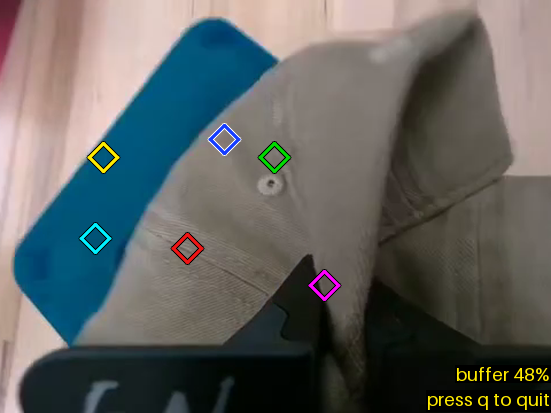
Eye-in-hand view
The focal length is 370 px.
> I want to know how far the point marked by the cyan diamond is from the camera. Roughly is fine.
about 10 inches
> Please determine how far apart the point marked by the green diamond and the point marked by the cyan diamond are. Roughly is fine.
about 7 inches
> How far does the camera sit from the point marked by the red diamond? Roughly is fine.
about 5 inches
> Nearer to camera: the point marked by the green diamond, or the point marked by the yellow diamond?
the point marked by the green diamond
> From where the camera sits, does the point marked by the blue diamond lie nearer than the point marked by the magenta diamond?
no
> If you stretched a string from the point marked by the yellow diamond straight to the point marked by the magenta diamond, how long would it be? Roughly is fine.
about 7 inches
